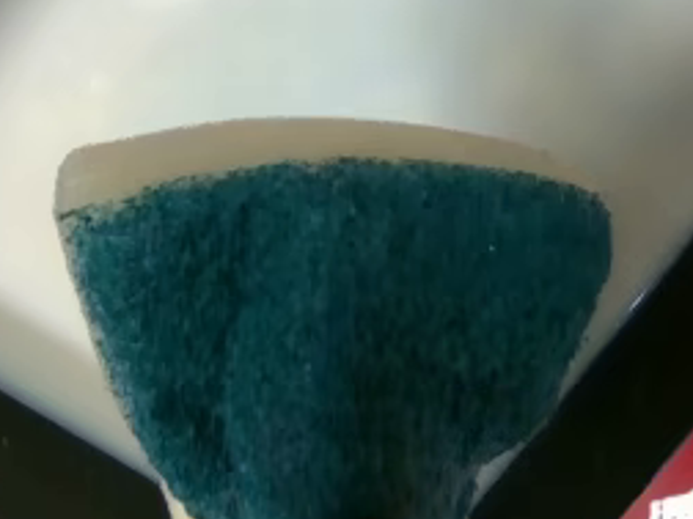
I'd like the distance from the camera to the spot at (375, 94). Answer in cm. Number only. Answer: 20.4
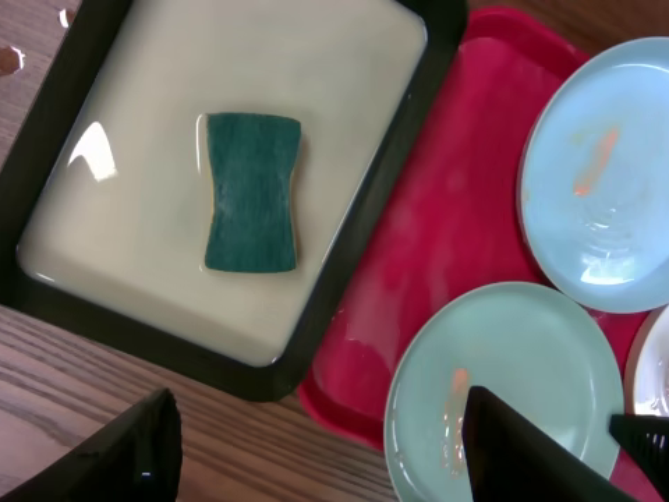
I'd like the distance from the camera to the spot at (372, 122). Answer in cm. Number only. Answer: 29.4
